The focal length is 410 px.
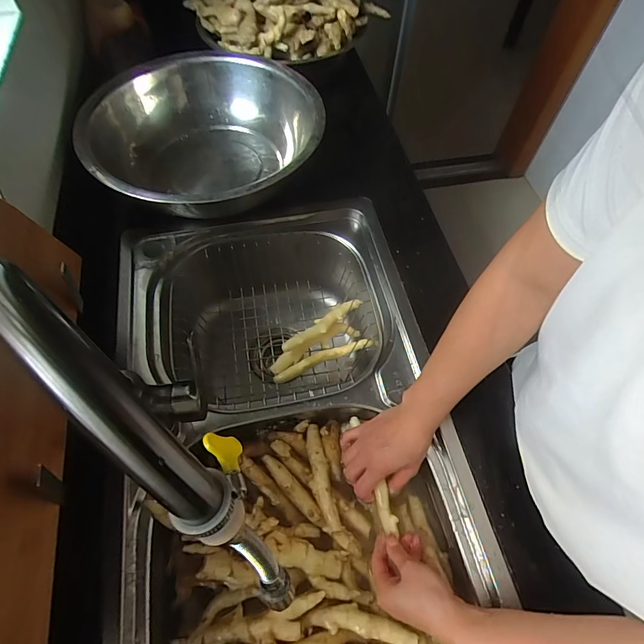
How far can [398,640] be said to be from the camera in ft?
1.412

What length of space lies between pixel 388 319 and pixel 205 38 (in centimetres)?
70.3

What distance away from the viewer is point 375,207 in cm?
68.3

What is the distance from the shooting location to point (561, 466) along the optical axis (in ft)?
1.130

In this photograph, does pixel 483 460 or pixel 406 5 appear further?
pixel 406 5

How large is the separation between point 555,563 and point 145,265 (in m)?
0.650

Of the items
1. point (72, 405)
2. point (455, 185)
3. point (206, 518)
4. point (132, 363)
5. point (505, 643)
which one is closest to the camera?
point (72, 405)

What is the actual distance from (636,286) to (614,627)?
263mm

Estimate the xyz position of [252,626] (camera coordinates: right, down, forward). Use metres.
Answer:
(-0.074, 0.322, 0.432)

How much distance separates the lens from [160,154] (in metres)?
0.739

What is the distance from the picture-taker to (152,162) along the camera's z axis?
2.373 feet

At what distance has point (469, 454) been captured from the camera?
1.591ft

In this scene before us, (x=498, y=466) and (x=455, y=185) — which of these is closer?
(x=498, y=466)

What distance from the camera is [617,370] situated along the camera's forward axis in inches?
10.34

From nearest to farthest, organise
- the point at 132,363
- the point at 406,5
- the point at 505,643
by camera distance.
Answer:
1. the point at 505,643
2. the point at 132,363
3. the point at 406,5

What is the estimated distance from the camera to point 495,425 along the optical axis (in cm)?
49.2

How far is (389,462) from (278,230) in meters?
0.406

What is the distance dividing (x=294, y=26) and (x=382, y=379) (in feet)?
2.150

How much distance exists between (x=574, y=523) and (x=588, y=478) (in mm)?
62

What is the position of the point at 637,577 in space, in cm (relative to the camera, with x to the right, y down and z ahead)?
(21.0, 17.0, 27.2)

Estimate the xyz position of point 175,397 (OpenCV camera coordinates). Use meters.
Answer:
(-0.157, 0.081, 0.439)

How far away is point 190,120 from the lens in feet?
2.538

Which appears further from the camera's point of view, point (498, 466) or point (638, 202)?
point (498, 466)
